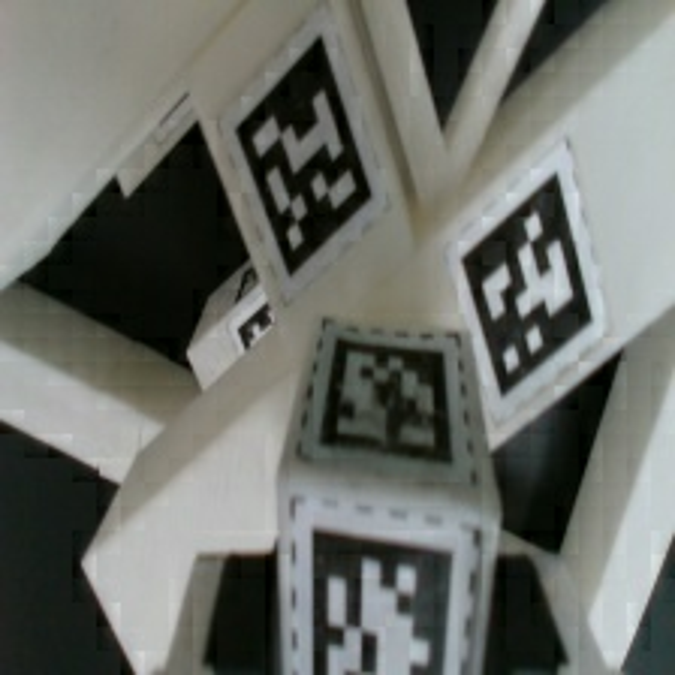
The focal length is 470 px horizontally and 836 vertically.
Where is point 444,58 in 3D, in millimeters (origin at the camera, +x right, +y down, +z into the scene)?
(39, -59, 182)

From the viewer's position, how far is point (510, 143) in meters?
0.100

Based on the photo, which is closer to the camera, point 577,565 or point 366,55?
point 366,55

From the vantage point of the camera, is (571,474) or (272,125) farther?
(571,474)

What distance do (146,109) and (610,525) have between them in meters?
0.189

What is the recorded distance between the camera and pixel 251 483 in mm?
120

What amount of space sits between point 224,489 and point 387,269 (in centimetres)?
5.4

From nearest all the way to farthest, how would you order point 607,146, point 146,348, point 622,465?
point 607,146 < point 622,465 < point 146,348

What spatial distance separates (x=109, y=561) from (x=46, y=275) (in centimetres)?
11.7

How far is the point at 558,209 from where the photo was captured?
9.7 centimetres

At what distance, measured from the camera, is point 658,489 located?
0.593 feet

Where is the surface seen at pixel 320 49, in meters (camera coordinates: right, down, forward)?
(-0.004, -0.031, 0.092)

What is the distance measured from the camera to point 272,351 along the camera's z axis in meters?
0.123

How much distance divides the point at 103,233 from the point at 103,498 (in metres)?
0.076

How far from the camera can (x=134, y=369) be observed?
0.674 ft

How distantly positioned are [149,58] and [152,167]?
0.317ft

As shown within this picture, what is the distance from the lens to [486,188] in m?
0.097

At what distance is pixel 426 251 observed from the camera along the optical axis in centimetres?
10.0

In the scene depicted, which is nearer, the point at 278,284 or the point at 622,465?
the point at 278,284

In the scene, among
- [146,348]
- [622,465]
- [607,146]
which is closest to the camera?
[607,146]

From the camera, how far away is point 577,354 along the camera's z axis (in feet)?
0.336

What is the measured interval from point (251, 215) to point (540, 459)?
166 mm

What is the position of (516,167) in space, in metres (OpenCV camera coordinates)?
(0.035, -0.019, 0.096)
